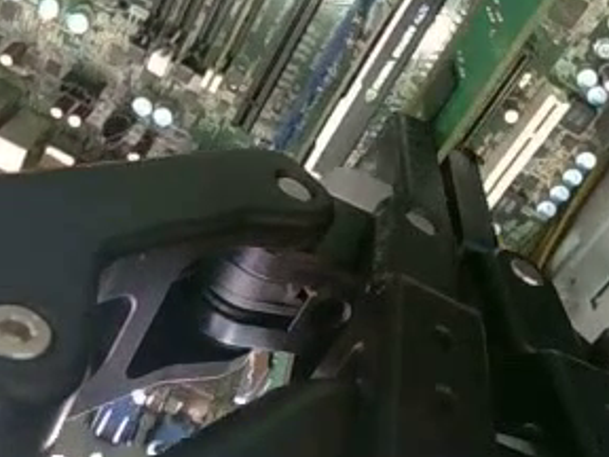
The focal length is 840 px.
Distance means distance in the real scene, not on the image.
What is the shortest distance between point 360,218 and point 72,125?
250mm

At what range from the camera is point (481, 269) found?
13.4 centimetres

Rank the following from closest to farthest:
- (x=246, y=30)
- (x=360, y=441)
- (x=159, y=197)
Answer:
(x=360, y=441), (x=159, y=197), (x=246, y=30)

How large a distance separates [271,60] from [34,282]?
25.9cm

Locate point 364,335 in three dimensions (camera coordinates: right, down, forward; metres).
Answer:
(0.007, 0.013, 0.099)

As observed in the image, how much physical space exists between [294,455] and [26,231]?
0.035 metres

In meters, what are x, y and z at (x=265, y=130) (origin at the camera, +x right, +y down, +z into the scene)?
(-0.016, -0.042, 0.355)

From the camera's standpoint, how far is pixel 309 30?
32.9 cm

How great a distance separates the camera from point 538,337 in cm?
11.3

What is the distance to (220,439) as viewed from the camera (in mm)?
79

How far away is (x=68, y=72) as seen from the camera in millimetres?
353

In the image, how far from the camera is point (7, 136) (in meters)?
0.347

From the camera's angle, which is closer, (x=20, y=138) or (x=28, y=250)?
(x=28, y=250)

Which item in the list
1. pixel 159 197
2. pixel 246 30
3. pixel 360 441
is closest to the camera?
pixel 360 441

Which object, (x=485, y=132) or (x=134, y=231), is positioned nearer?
(x=134, y=231)

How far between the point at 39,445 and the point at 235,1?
0.273m

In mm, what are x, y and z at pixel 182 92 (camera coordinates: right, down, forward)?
(-50, -57, 352)

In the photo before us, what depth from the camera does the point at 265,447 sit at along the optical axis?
0.079 m

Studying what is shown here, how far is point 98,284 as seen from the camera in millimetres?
88

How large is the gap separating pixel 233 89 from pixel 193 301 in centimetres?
24.3

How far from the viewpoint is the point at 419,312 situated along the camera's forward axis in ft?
0.322

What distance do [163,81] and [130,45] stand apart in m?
0.019
